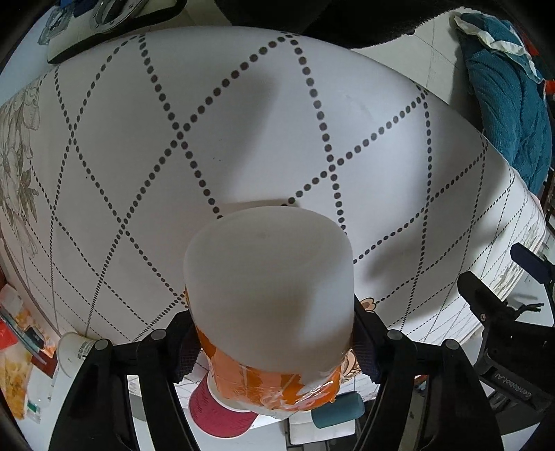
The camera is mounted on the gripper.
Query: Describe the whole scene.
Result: A black gripper holds a white and orange rounded container over a large white surface patterned with dark dotted diamond lines. Other items, including a maroon one and a teal one, sit along the bottom edge. Bluish-green fabric and part of a black device are visible on the right.
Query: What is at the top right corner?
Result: It is a bluish-green piece of fabric with some white material beside it.
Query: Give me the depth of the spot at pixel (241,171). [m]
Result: 0.099 meters
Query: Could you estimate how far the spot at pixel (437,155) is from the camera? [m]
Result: 0.095 meters
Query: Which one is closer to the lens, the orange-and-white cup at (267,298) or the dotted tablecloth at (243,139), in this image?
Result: the orange-and-white cup
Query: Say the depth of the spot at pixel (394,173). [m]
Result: 0.102 meters
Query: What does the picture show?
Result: A black gripper is holding a white and orange container in front of a white covering with a dotted diamond pattern.
